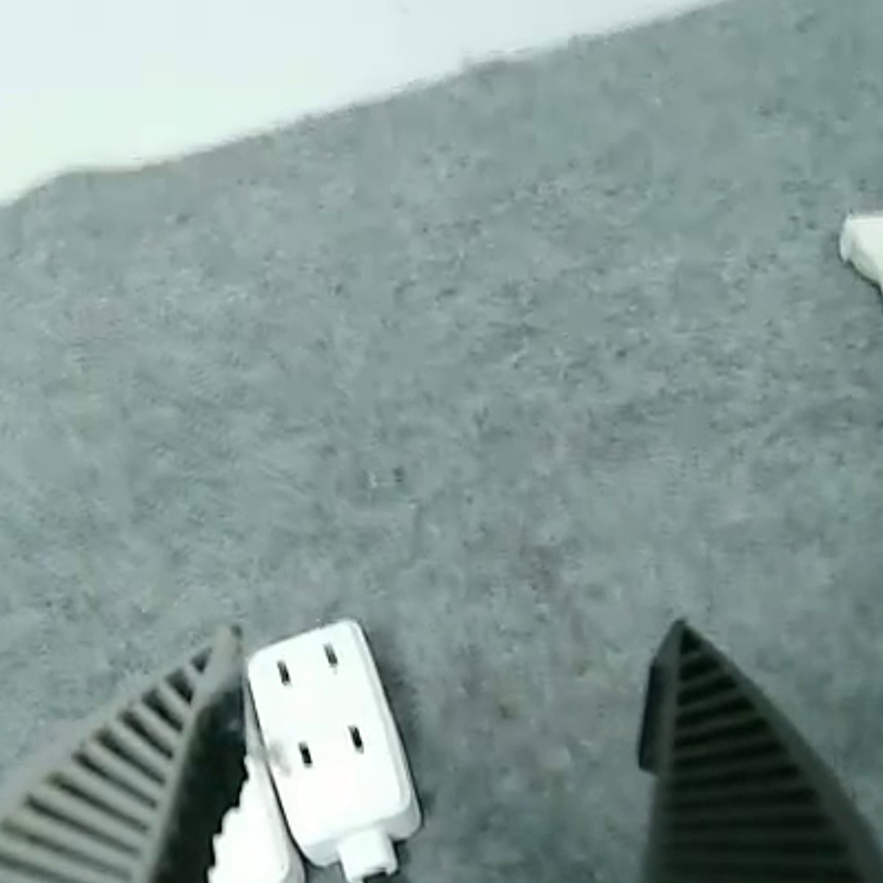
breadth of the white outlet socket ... 3 cm
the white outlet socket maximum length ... 6 cm
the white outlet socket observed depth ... 22 cm
